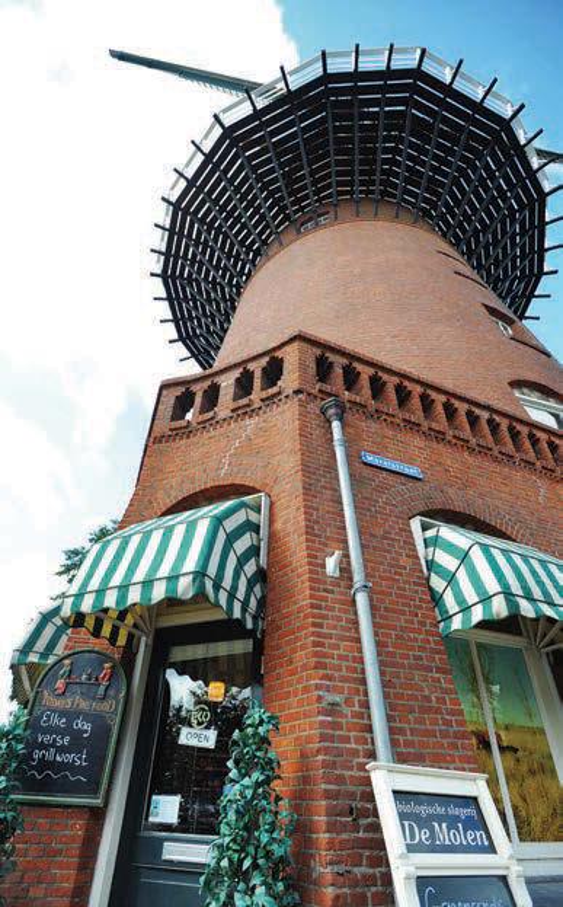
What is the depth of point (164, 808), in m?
4.22
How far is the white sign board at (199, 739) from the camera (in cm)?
446.7
